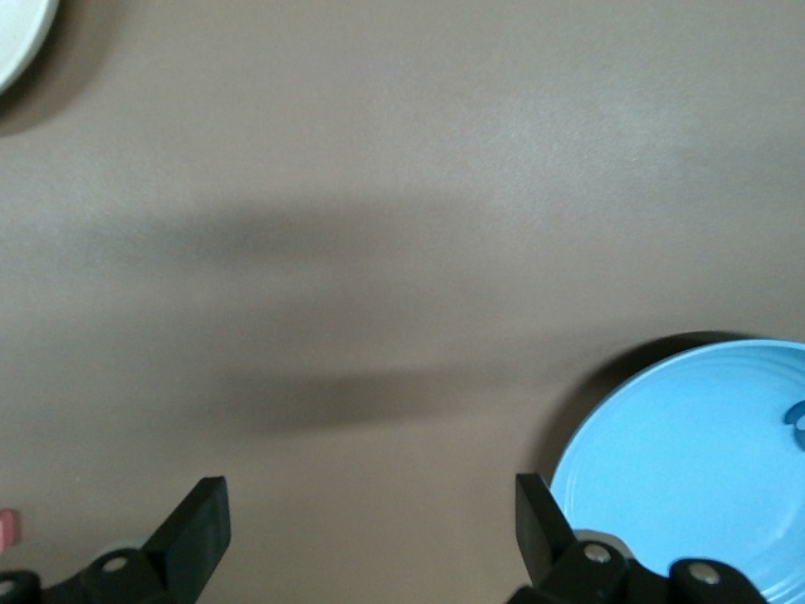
Input: Forward gap along the approach axis between gripper tips and the blue plate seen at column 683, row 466?
Output: 103 mm
Input: What lateral offset do the fingertips have to make up to be aligned with the blue plate?
Output: 169 mm right
